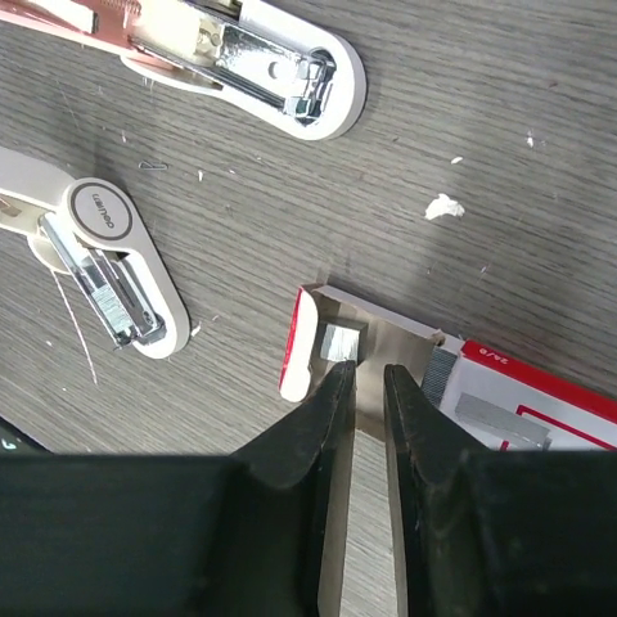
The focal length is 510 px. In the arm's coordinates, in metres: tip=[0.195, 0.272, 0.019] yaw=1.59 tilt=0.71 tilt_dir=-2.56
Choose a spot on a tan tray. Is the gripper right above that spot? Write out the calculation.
Tan tray: pixel (381, 337)
Going straight down, the gripper lands at: (379, 365)
Offset right in the image ≈ 0.001 m
Offset up in the image ≈ 0.010 m
Image right, in the arm's axes = (cos(yaw), sin(yaw)) = (cos(1.59), sin(1.59)) = (-0.019, 1.000)
Image up, in the arm's axes = (-sin(yaw), cos(yaw)) = (-1.000, -0.019)
Move = offset right × image right + offset up × image up = 0.001 × (-0.019, 1.000) + 0.010 × (-1.000, -0.019) = (-0.010, 0.001) m
Target = tip + move = (0.195, 0.272) + (-0.010, 0.001) = (0.185, 0.273) m
Length of the move = √((-0.010)² + 0.001²) = 0.010 m
Lined up (within 0.02 m)? 0.010 < 0.02, so yes
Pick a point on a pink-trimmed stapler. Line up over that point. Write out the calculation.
Pink-trimmed stapler: pixel (248, 71)
Going straight down, the gripper lands at: (379, 365)
Offset right in the image ≈ -0.032 m
Offset up in the image ≈ 0.084 m
Image right, in the arm's axes = (cos(yaw), sin(yaw)) = (cos(1.59), sin(1.59)) = (-0.019, 1.000)
Image up, in the arm's axes = (-sin(yaw), cos(yaw)) = (-1.000, -0.019)
Move = offset right × image right + offset up × image up = -0.032 × (-0.019, 1.000) + 0.084 × (-1.000, -0.019) = (-0.083, -0.034) m
Target = tip + move = (0.195, 0.272) + (-0.083, -0.034) = (0.112, 0.238) m
Length of the move = √((-0.083)² + (-0.034)²) = 0.090 m
Lined up before the move (within 0.02 m)? 0.090 ≥ 0.02, so no
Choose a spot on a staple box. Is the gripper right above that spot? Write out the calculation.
Staple box: pixel (557, 414)
Going straight down, the gripper lands at: (379, 365)
Offset right in the image ≈ 0.053 m
Offset up in the image ≈ -0.001 m
Image right, in the arm's axes = (cos(yaw), sin(yaw)) = (cos(1.59), sin(1.59)) = (-0.019, 1.000)
Image up, in the arm's axes = (-sin(yaw), cos(yaw)) = (-1.000, -0.019)
Move = offset right × image right + offset up × image up = 0.053 × (-0.019, 1.000) + (-0.001) × (-1.000, -0.019) = (0.000, 0.053) m
Target = tip + move = (0.195, 0.272) + (0.000, 0.053) = (0.195, 0.325) m
Length of the move = √(0.000² + 0.053²) = 0.053 m
Lined up (within 0.02 m)? 0.053 ≥ 0.02, so no
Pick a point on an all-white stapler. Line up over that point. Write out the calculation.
All-white stapler: pixel (107, 264)
Going straight down, the gripper lands at: (379, 365)
Offset right in the image ≈ -0.096 m
Offset up in the image ≈ 0.027 m
Image right, in the arm's axes = (cos(yaw), sin(yaw)) = (cos(1.59), sin(1.59)) = (-0.019, 1.000)
Image up, in the arm's axes = (-sin(yaw), cos(yaw)) = (-1.000, -0.019)
Move = offset right × image right + offset up × image up = -0.096 × (-0.019, 1.000) + 0.027 × (-1.000, -0.019) = (-0.025, -0.097) m
Target = tip + move = (0.195, 0.272) + (-0.025, -0.097) = (0.170, 0.175) m
Length of the move = √((-0.025)² + (-0.097)²) = 0.100 m
Lined up before the move (within 0.02 m)? 0.100 ≥ 0.02, so no
